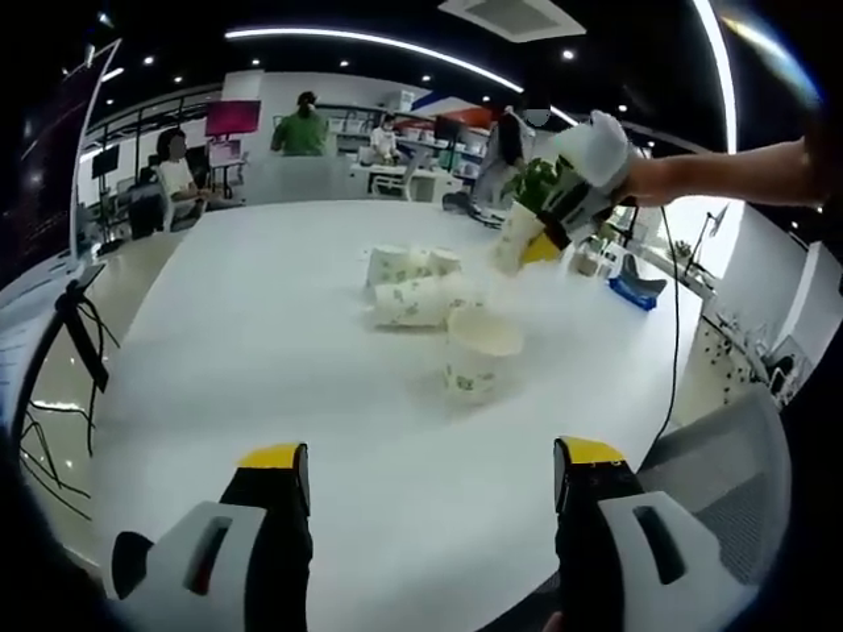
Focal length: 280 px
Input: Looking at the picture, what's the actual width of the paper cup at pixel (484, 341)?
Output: ~6.2 centimeters.
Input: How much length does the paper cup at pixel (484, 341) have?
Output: ~10.1 centimeters.
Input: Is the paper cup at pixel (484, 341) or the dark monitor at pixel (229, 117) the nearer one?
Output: The paper cup.
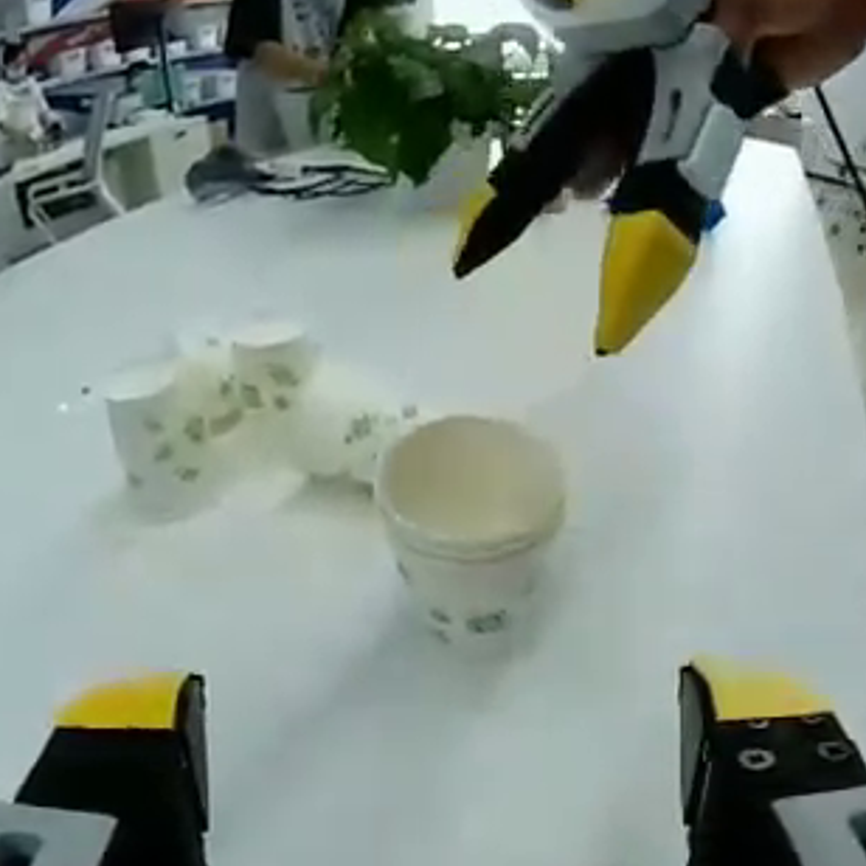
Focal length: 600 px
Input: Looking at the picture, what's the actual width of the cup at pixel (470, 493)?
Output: ~6.7 centimeters.
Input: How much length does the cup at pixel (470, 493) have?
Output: ~9.5 centimeters.
